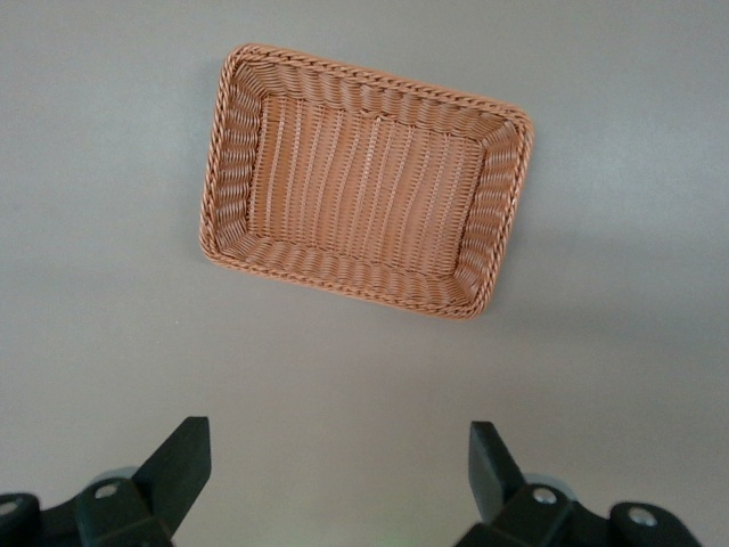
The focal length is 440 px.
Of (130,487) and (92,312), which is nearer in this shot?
(130,487)

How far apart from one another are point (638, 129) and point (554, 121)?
0.104 meters

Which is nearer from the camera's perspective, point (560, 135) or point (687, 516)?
point (560, 135)

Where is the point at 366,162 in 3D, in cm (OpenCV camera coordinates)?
(-0.2, -14.2, 54.0)

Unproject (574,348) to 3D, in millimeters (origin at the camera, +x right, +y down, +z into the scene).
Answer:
(278, 94, 590)

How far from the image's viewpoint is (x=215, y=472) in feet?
2.097

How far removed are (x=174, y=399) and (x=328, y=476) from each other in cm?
24.5

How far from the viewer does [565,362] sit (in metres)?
0.595

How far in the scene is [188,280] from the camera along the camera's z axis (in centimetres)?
58.0

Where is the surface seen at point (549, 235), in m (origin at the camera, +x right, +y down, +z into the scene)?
(0.231, -0.055, 0.560)

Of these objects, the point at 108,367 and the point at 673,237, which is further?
the point at 108,367

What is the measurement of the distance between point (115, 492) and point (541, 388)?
0.591 m

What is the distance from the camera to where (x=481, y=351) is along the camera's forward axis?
59.4 cm

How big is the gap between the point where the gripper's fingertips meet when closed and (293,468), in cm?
52.6

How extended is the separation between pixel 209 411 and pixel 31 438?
10.46 inches

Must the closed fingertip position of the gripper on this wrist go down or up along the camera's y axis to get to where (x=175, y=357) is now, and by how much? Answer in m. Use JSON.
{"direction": "down", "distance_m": 0.046}

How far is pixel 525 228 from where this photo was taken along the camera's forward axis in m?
0.559

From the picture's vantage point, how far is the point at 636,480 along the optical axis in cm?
63.0

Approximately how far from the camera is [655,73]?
0.518 meters

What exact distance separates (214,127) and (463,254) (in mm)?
326

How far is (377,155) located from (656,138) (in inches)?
13.42

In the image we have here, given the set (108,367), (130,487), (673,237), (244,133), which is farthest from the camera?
(108,367)

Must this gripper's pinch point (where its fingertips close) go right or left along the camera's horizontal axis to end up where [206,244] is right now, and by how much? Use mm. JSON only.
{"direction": "left", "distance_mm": 176}

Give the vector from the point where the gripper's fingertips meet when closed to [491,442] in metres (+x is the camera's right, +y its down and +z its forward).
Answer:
(0.048, -0.013, -0.032)

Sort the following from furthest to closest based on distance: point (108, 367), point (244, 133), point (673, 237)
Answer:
point (108, 367)
point (673, 237)
point (244, 133)

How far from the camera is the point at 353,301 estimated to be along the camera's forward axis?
582mm

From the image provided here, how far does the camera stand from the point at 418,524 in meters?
0.651
